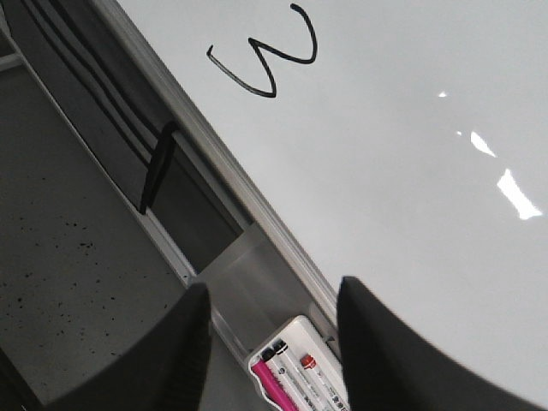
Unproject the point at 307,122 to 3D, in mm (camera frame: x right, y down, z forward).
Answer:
(23, -56, 315)

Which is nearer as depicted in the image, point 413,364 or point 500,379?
point 413,364

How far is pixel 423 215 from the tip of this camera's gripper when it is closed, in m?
0.207

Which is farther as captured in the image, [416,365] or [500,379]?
[500,379]

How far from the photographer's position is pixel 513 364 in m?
0.294

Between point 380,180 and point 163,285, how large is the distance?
92.1cm

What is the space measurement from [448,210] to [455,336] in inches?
3.72

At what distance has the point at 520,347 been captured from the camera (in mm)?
290

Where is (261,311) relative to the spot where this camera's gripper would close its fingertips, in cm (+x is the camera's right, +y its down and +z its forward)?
(-2.2, 11.7, 42.7)

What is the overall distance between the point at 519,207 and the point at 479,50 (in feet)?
0.337

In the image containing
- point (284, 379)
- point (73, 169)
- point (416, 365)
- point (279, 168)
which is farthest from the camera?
point (73, 169)

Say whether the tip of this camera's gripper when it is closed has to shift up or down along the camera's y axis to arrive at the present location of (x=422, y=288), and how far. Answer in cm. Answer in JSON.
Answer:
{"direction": "down", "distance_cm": 3.5}

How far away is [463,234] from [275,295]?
0.846ft

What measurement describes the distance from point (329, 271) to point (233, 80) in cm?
16.9

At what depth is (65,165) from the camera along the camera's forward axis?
1121mm

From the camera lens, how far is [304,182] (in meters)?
0.326

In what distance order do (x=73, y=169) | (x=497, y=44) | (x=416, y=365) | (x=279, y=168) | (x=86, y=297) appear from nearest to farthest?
(x=416, y=365), (x=497, y=44), (x=279, y=168), (x=86, y=297), (x=73, y=169)

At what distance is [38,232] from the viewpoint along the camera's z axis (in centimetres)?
103.7

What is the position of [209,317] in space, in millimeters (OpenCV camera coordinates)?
(-17, 30, 105)

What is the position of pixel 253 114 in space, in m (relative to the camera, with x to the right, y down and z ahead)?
(-0.019, -0.065, 0.331)

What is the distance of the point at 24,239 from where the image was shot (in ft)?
3.347

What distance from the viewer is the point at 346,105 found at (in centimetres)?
30.1

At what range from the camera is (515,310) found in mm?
287

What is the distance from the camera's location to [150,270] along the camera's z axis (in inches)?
43.64

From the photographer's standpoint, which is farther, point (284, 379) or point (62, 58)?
point (62, 58)

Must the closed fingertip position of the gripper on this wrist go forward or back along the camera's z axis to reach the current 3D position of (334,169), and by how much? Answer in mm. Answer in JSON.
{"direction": "forward", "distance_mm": 198}

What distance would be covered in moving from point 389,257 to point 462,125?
106 millimetres
